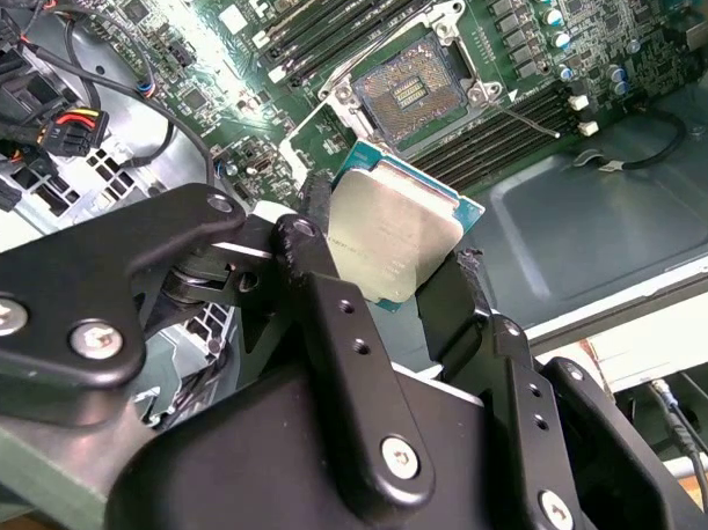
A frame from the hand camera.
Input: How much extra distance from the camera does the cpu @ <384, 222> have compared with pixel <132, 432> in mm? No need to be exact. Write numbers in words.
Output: Eighty millimetres.
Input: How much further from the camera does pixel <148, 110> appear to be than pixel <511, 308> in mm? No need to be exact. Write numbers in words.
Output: Seventy-four millimetres.
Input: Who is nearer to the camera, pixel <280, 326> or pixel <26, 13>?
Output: Pixel <280, 326>.
